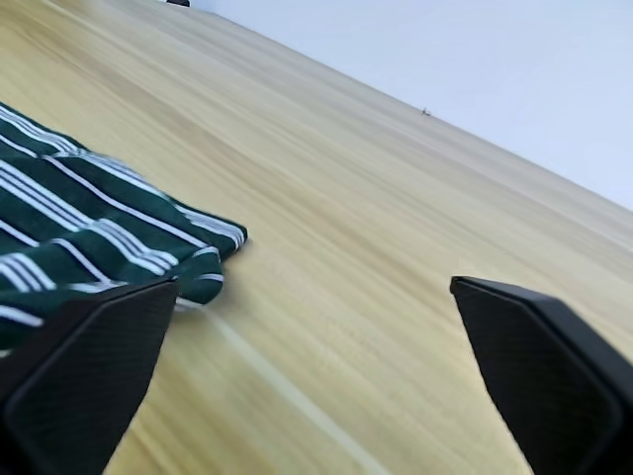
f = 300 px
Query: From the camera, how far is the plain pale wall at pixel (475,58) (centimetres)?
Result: Approximately 56.2 centimetres.
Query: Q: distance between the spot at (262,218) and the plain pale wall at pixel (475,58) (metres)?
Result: ~0.596 metres
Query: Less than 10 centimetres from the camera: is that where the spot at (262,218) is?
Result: no
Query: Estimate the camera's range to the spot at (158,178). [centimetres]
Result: Its depth is about 20.4 centimetres.
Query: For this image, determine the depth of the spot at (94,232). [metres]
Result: About 0.153 metres.
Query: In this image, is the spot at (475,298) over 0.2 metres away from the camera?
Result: no
